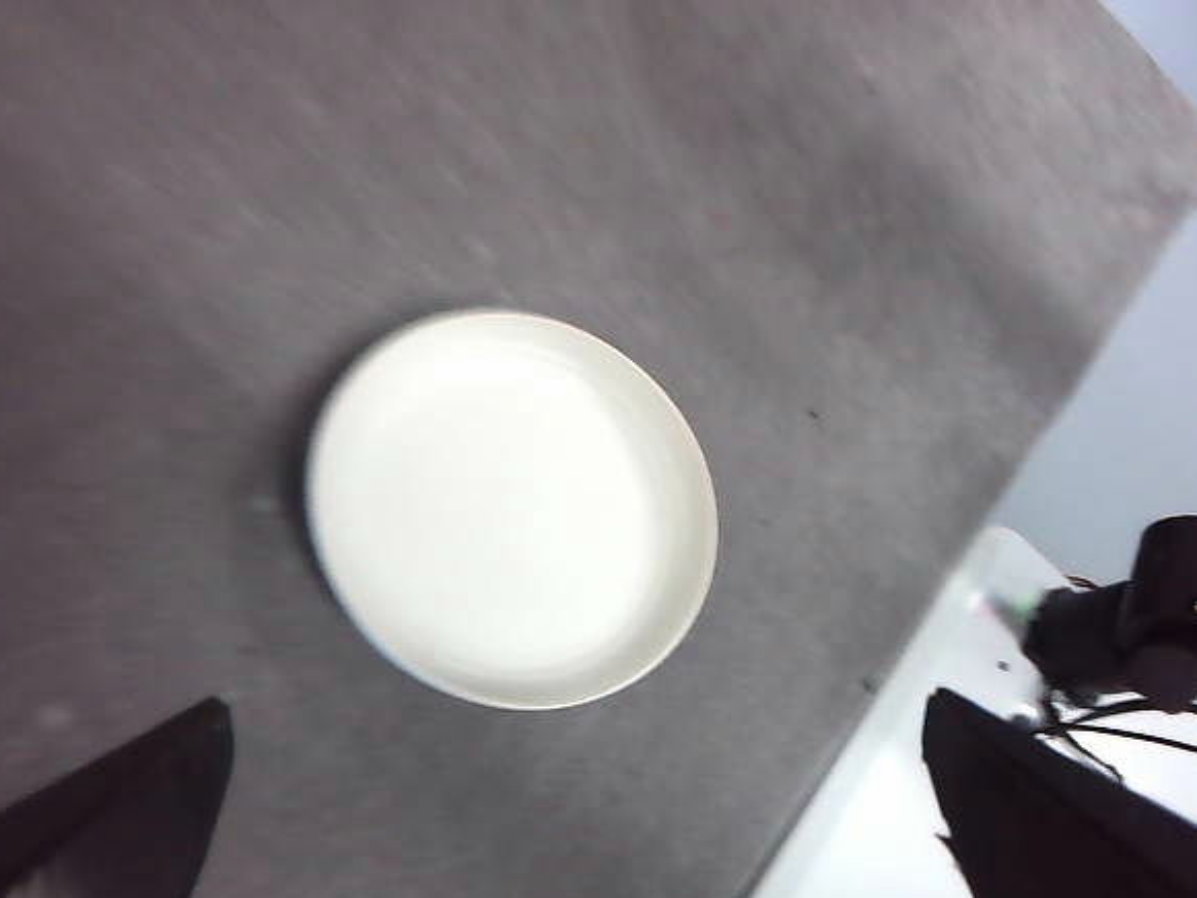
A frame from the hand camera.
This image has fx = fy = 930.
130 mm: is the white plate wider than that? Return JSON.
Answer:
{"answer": true}
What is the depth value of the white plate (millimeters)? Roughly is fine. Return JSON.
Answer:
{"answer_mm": 482}
